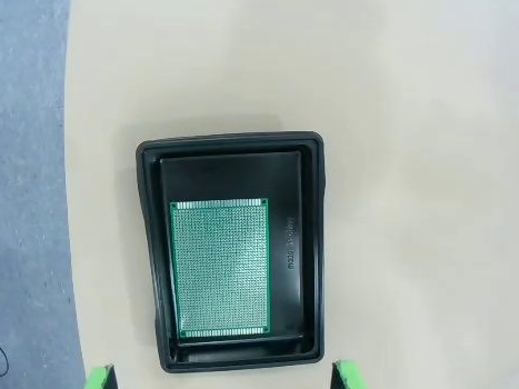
- the pale green perforated board located at x=220, y=237 measured length: 4.6 inches
- the pale green perforated board located at x=220, y=237 aperture needed: 3.1 inches
